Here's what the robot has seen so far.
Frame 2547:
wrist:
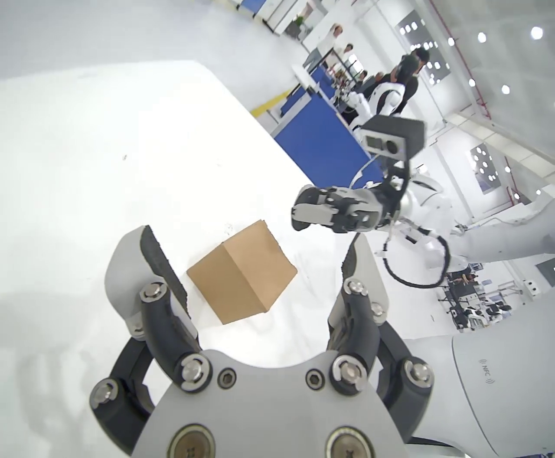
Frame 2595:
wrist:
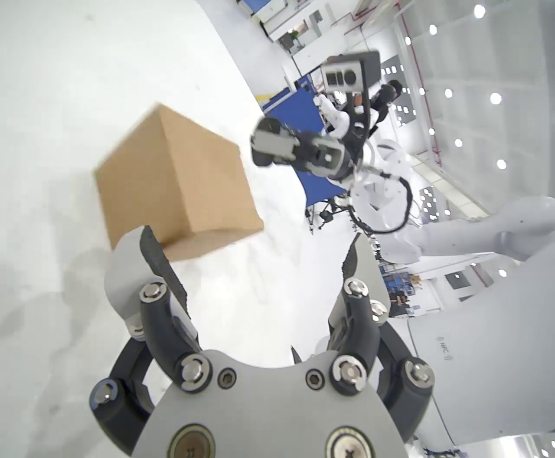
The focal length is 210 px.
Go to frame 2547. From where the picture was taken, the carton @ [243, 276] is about 20 cm away.
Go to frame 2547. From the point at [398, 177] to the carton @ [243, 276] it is 25 cm.
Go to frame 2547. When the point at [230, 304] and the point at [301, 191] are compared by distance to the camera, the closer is the point at [230, 304].
